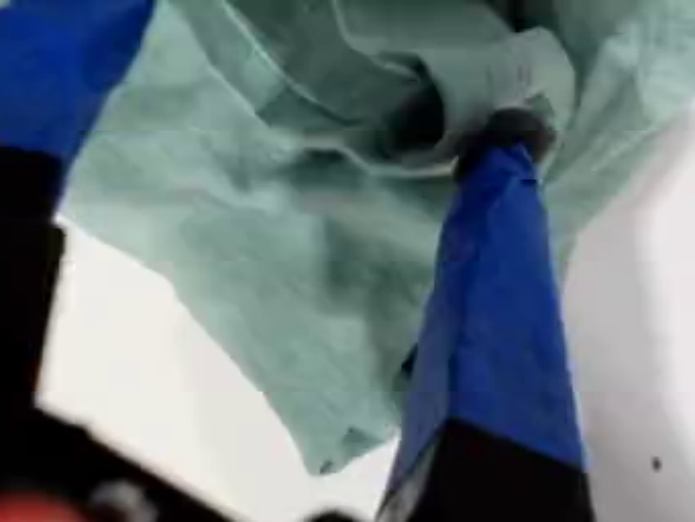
- How far from the camera would you say pixel [608, 461] is? Round it. Say it as you would aloud.
- Twenty-three centimetres
- Judging from the image, how far is pixel [671, 423] from pixel [608, 461]? Round it. Say it as you would aloud.
- Two centimetres
- Does pixel [671, 423] appear deeper in the image than pixel [133, 404]? Answer yes or no.
- No
- For this image, determine the depth of pixel [604, 357]. Round it. Say it as you would aloud.
- Twenty-two centimetres
- I want to know how far pixel [104, 306] is from pixel [604, 357]. Round it. Say it as you would aloud.
- Fourteen centimetres
- Pixel [223, 392] is how far from pixel [188, 335]? Round it. Say it as you would aloud.
- Two centimetres
